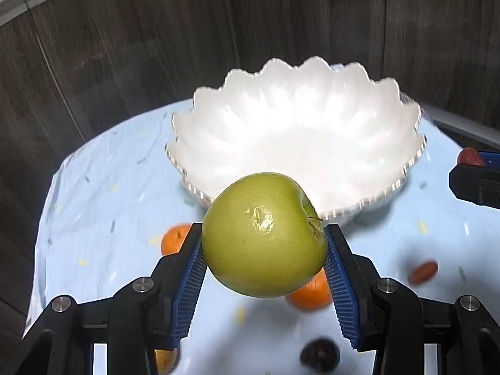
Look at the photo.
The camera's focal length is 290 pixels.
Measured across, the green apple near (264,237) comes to 4.2 centimetres.
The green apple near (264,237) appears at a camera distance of 8.7 centimetres.
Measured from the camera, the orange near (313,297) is 19.7 centimetres away.
